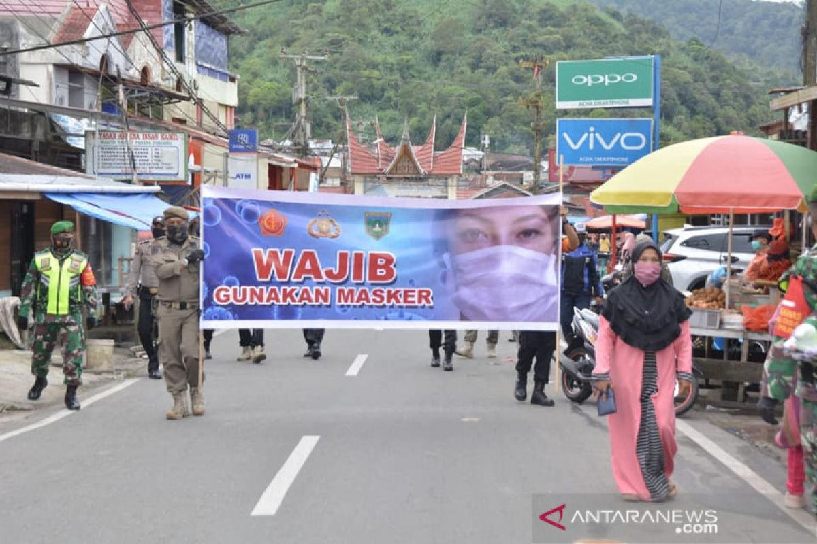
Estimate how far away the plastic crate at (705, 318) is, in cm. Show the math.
Edge pixels: (689, 317), (720, 319)
Actual span ≈ 33.0 cm
Span in pixels = √((720 − 689)² + (319 − 317)²) = 31 px
Focal length ≈ 960 px
Distance from the camera = focal length × actual span / span in pixels = 960 × 33.0 / 31 = 1021.9 cm
